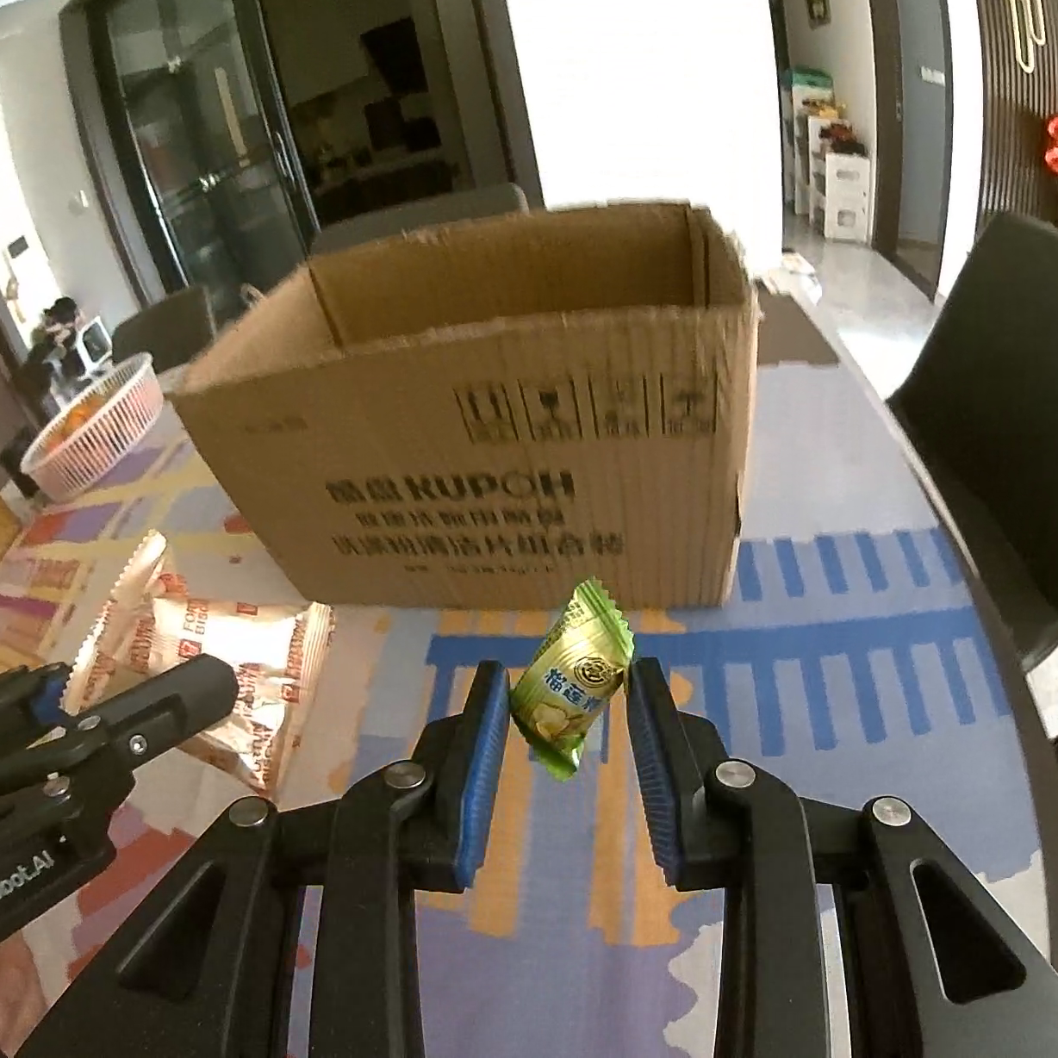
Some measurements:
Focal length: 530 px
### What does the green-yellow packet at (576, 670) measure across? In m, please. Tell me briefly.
Edge to edge, the green-yellow packet at (576, 670) spans 0.019 meters.

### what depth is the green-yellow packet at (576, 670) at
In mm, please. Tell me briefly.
Relative to the camera, the green-yellow packet at (576, 670) sits at a depth of 112 millimeters.

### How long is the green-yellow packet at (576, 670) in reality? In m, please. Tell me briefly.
Along its longest axis, the green-yellow packet at (576, 670) measures 0.038 meters.

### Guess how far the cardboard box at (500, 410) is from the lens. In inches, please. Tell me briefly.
The camera is separated from the cardboard box at (500, 410) by 6.5 inches.

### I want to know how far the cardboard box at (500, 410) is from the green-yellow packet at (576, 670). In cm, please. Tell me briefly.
Straight-line distance, the cardboard box at (500, 410) to the green-yellow packet at (576, 670): 8.9 centimeters.

